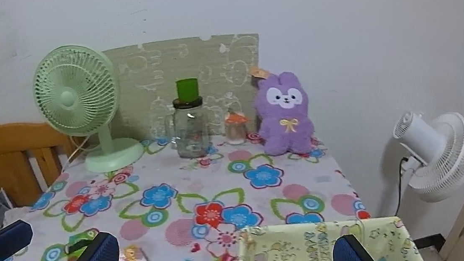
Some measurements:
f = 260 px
### If the arm carries something sideways from the green desk fan at <80, 109> to the purple plush rabbit, which direction does it move across the picture, right or left?
right

### Scanning this photo from top to bottom, which of the purple plush rabbit or the white fan at <433, 156> do you reach last?
the white fan

### If one person said the purple plush rabbit is left of the green desk fan at <80, 109> and another said the green desk fan at <80, 109> is left of the purple plush rabbit, which claim would be right, the first claim or the second claim?
the second claim

### Using screen coordinates where y increases downward, is the dy needed to move a cursor from the white fan at <433, 156> to the purple plush rabbit negative or positive?
negative

